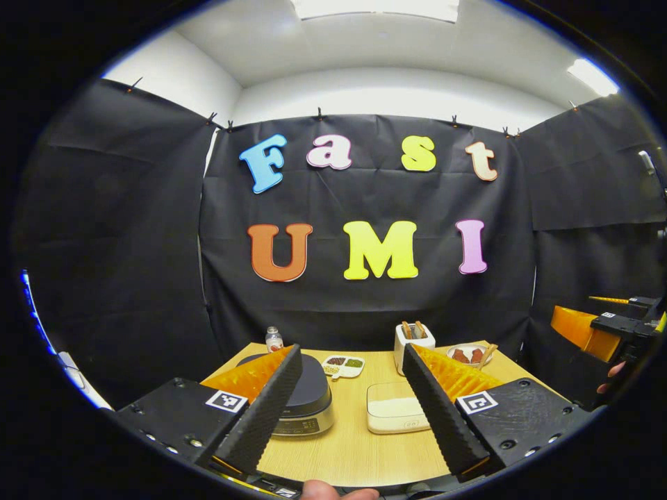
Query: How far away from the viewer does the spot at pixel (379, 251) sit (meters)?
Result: about 0.953 metres
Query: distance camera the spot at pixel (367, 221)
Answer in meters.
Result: about 0.954 metres
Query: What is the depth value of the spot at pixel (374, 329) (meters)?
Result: about 0.912 metres
